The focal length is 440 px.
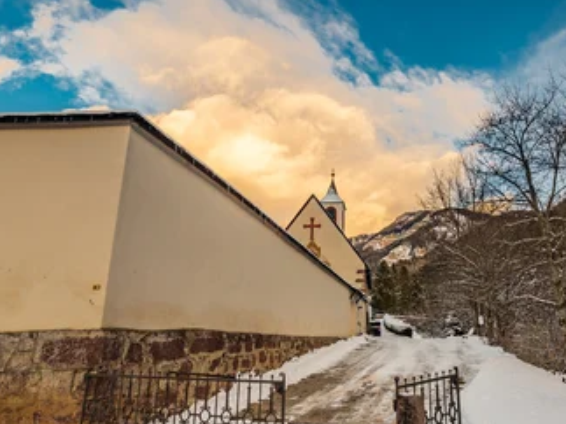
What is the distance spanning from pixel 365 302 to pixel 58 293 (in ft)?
76.0

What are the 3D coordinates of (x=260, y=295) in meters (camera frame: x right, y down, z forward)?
(-0.50, 2.31, 12.17)

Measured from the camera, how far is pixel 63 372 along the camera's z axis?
6.56 metres

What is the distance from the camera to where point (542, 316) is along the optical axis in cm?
1463

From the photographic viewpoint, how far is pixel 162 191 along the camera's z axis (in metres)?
8.41

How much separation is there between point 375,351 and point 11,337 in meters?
13.5

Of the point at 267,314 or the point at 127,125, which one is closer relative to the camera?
the point at 127,125

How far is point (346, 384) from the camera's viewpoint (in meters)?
10.4

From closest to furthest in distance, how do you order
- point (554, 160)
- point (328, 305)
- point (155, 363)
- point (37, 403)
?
point (37, 403), point (155, 363), point (554, 160), point (328, 305)

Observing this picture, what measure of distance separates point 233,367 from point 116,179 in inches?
204

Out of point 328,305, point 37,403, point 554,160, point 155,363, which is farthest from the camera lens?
point 328,305

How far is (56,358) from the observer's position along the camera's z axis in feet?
21.8

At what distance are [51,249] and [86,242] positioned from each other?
51 cm

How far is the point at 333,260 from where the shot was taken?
107 feet

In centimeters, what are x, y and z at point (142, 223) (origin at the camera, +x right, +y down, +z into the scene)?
(-221, 22, 785)

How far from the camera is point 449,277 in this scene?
26785mm

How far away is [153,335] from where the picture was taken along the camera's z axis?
7785 mm

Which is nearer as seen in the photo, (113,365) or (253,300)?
(113,365)

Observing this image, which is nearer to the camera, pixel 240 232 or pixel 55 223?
pixel 55 223

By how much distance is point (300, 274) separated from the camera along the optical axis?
622 inches

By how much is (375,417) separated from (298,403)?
2.04 meters

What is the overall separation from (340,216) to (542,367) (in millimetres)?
27223

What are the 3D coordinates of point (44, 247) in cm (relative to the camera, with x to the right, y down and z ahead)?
(-336, 56, 722)
